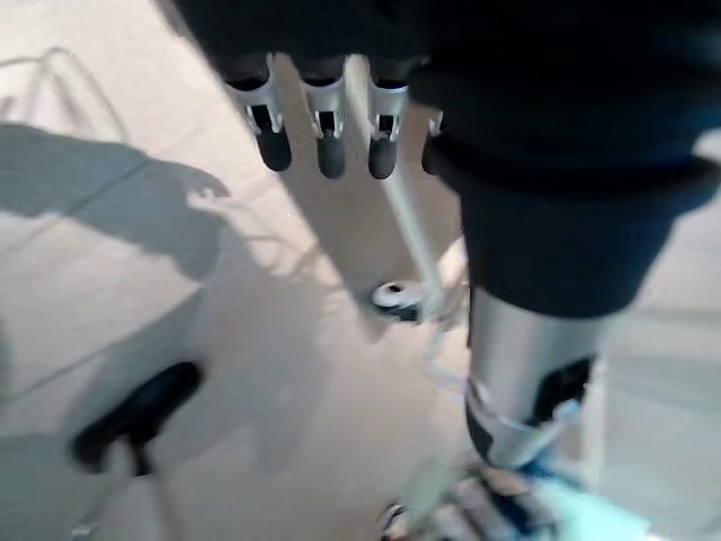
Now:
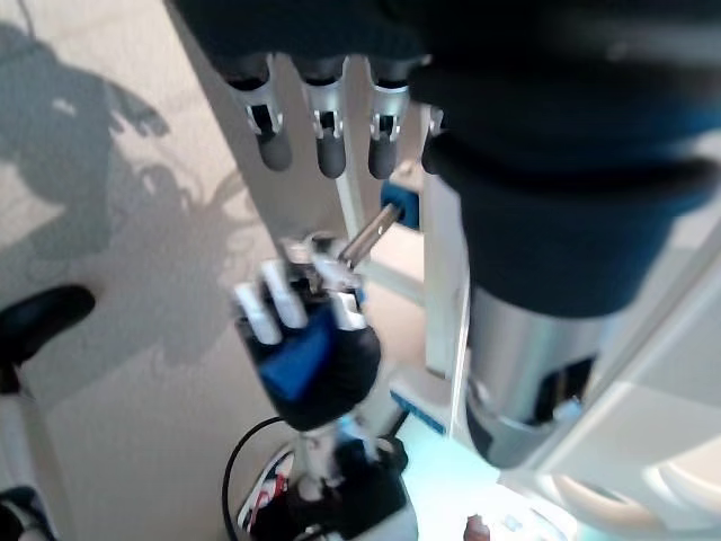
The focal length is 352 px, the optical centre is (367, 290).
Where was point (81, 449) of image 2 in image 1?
[202, 519]
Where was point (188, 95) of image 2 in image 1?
[265, 181]
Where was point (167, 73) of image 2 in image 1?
[246, 161]
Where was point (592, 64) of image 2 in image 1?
on the gripper
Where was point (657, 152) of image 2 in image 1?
on the gripper
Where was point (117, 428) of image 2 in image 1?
[231, 496]
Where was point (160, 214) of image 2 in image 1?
[252, 286]
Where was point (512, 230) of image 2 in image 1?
on the gripper
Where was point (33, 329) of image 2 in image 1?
[156, 408]
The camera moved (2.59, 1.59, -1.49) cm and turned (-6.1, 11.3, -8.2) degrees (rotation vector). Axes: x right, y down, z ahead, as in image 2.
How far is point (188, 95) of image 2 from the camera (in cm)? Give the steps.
In image 1: (265, 181)
Lens distortion: small
Without the rotation = (265, 181) rotated by (6.1, -11.3, 8.2) degrees = (200, 107)
Parallax in x = 200 - 188 = 12 px
Pixels from centre = 200 - 367 = -167 px
Depth = (focal length * move right - pixels from centre * move ahead) / parallax = (352 * 2.59 - (-167) * (-1.49)) / 12 = (911.68 - 248.83) / 12 = 662.85 / 12 = 55.2 cm
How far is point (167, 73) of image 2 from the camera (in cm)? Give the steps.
In image 1: (246, 161)
Lens distortion: small
Without the rotation = (246, 161) rotated by (6.1, -11.3, 8.2) degrees = (179, 78)
Parallax in x = 179 - 167 = 12 px
Pixels from centre = 179 - 367 = -188 px
Depth = (focal length * move right - pixels from centre * move ahead) / parallax = (352 * 2.59 - (-188) * (-1.49)) / 12 = (911.68 - 280.12) / 12 = 631.56 / 12 = 52.6 cm
